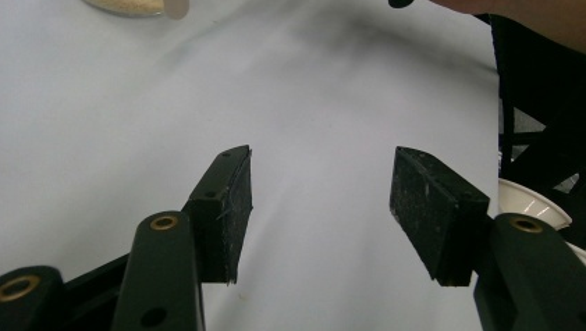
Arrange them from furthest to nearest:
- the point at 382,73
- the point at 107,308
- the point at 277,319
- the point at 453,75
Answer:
1. the point at 453,75
2. the point at 382,73
3. the point at 277,319
4. the point at 107,308

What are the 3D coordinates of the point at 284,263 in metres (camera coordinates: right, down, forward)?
(-0.005, 0.053, 0.162)

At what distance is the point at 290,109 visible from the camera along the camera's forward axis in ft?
0.72

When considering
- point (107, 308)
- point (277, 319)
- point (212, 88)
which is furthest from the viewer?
point (212, 88)

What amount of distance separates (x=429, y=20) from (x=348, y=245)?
295 millimetres

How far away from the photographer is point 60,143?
161 millimetres

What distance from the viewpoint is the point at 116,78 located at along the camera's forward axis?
0.628 ft

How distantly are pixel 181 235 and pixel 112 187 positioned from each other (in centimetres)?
11.4

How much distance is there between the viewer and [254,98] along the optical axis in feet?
0.70

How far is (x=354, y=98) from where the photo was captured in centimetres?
24.4

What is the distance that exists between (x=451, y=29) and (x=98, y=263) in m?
0.40

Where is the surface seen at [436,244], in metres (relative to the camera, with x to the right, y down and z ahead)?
(0.037, 0.020, 0.078)

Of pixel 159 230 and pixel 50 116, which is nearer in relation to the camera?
pixel 159 230

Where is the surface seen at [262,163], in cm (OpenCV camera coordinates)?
(-1.9, -0.1, 19.0)

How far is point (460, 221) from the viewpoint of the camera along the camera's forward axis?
7.1cm

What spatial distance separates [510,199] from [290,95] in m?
0.21

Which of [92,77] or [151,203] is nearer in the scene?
[151,203]

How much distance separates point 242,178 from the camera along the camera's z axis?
0.09 m

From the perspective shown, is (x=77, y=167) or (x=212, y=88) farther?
(x=212, y=88)

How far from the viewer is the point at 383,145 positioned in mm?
226

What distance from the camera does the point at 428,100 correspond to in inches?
10.58

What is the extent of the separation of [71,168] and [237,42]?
0.15 metres

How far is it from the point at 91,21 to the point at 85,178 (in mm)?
125
